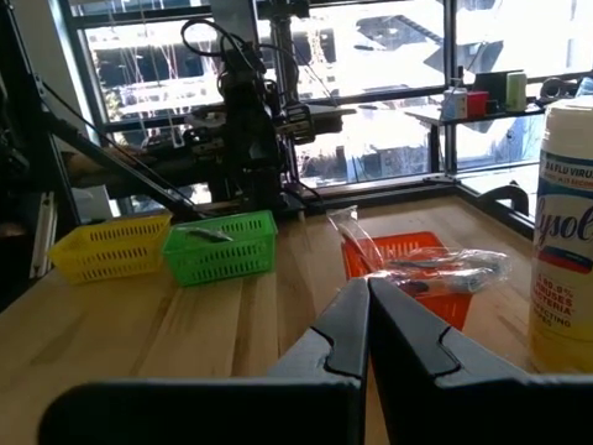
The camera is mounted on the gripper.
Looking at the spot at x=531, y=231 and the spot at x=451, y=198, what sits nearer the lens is the spot at x=531, y=231.
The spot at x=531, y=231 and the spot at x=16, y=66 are 81.0 centimetres apart.
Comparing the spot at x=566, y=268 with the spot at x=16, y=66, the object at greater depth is the spot at x=16, y=66.
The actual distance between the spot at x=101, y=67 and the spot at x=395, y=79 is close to 245.1 centimetres.
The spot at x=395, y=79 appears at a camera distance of 350.2 centimetres.
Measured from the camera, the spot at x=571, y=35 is 345.5 centimetres away.
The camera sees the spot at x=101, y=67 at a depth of 334.1 centimetres.
